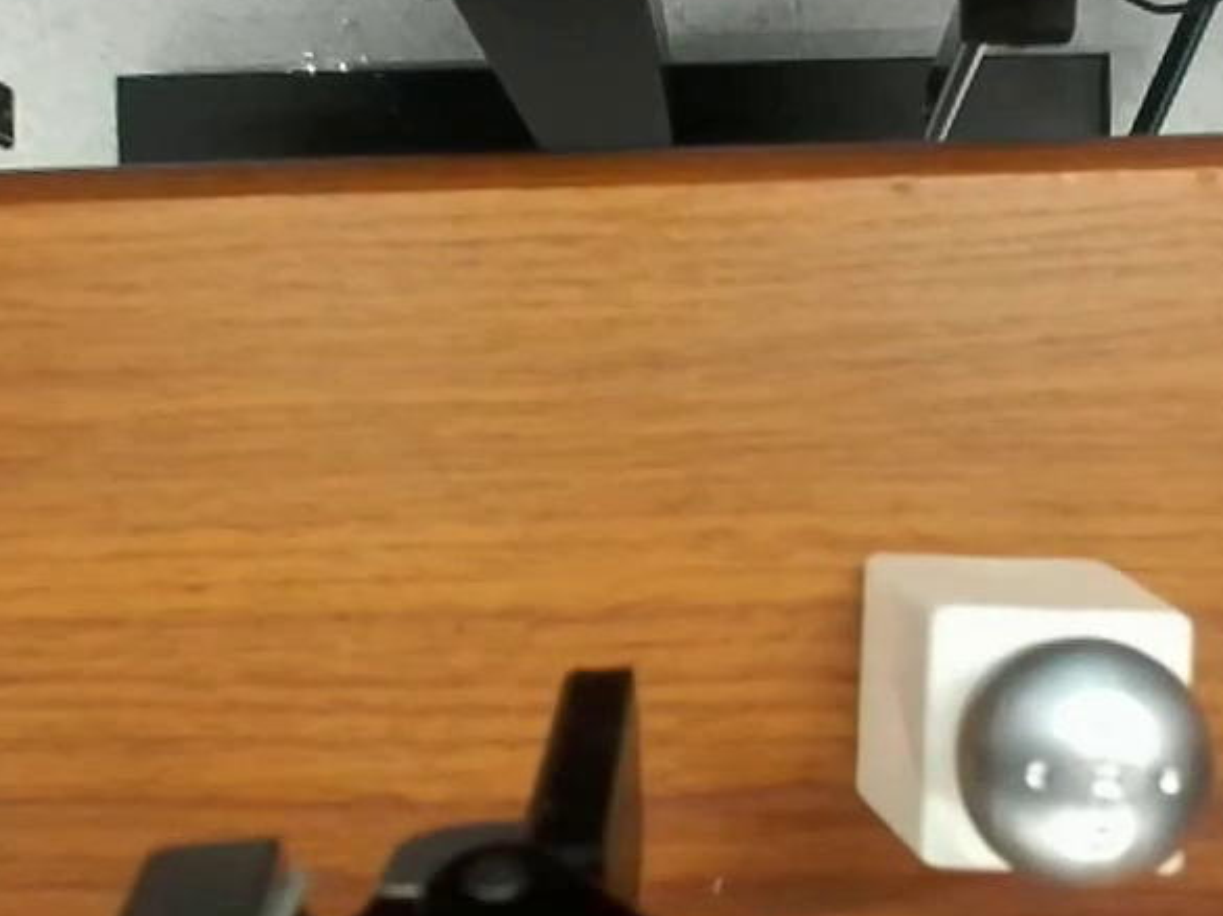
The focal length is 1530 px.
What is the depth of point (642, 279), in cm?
22.8
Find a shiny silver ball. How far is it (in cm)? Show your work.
Location: (1079, 745)
Edges: (956, 760), (1211, 760)
Size in pixels = 1211 − 956 = 255 px
Real size ≈ 2.9 cm
Depth = focal length × real size ÷ size in pixels = 1530 × 2.9 ÷ 255 = 17.4 cm
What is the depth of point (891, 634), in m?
0.212
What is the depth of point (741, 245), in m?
0.228
